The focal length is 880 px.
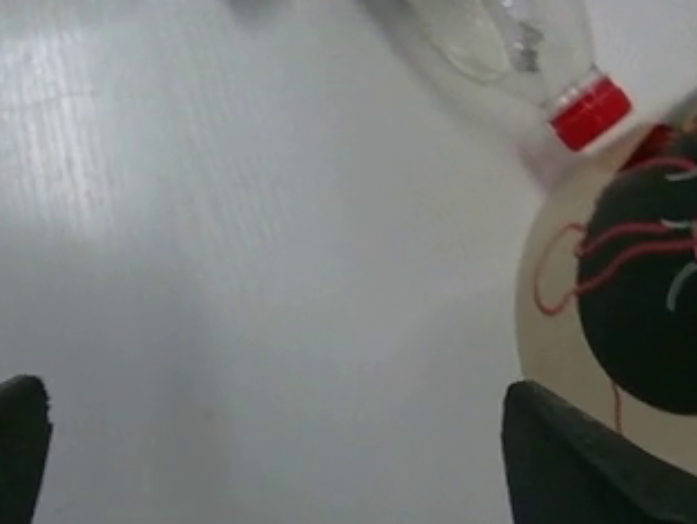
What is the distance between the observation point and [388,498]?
0.338 m

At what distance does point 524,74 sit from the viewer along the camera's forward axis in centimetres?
37.9

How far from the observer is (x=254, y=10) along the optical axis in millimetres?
378

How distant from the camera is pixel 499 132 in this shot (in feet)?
1.318

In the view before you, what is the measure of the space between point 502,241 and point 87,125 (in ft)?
0.594

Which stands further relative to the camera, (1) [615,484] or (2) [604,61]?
(2) [604,61]

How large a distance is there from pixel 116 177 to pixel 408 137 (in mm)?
127

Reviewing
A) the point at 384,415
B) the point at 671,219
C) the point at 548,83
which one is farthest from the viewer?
the point at 548,83

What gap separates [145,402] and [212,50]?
0.149 m

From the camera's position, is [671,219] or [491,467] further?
[491,467]

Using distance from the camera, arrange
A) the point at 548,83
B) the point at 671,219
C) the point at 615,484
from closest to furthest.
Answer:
the point at 615,484 < the point at 671,219 < the point at 548,83

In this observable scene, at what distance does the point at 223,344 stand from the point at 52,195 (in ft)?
0.284

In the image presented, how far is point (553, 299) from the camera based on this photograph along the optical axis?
1.152ft

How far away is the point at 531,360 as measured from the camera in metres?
0.363

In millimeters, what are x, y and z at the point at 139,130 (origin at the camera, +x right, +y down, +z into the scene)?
(-84, -52, 346)

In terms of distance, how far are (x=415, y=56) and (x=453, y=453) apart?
0.576 feet

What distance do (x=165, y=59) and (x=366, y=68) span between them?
0.289 ft

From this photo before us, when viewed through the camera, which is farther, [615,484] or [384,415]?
[384,415]

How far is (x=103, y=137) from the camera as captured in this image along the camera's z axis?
0.341m

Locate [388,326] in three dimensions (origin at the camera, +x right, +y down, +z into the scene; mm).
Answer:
(16, 27, 358)

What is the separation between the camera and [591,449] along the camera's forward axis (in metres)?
0.110

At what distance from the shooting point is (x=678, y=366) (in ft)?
0.948

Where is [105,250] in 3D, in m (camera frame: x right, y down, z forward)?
(-0.092, -0.004, 0.329)
